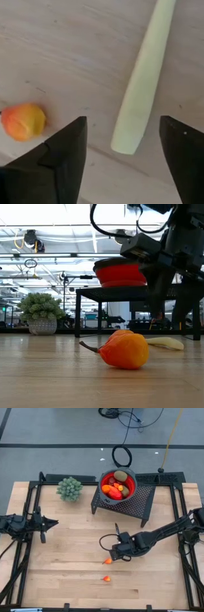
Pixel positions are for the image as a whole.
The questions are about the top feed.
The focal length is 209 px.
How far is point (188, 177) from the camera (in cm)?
7.6
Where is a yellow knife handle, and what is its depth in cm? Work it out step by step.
Pixel: (144, 87)
Edges: (134, 67), (159, 74)
Span in pixels = sqrt((159 - 134)^2 + (74 - 67)^2) = 26 px
Physical span ≈ 1.6 cm
Depth = focal length * physical span / span in pixels = 209 * 1.6 / 26 = 12.9 cm
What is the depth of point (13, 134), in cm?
14.6
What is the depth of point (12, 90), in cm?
16.9
